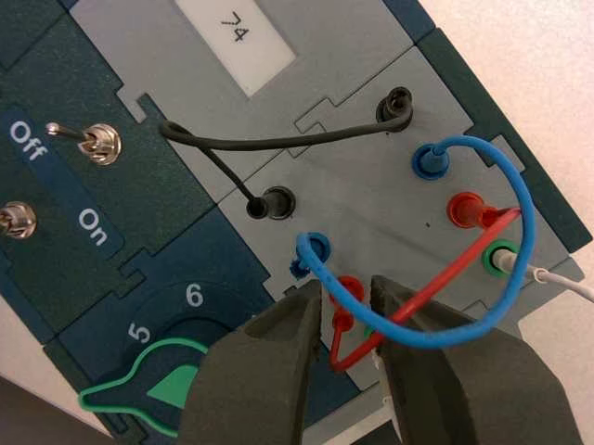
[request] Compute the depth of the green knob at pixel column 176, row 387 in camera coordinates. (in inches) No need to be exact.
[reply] Somewhere near 6in.
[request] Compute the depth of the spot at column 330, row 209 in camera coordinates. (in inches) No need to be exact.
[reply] Somewhere near 6in.
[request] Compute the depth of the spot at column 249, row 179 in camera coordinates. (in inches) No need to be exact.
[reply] Somewhere near 6in.
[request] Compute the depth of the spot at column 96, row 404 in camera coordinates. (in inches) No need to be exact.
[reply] Somewhere near 6in.
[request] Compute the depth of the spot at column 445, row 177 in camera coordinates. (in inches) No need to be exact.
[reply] Somewhere near 6in.
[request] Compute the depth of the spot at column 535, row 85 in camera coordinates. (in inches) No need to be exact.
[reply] Somewhere near 8in.
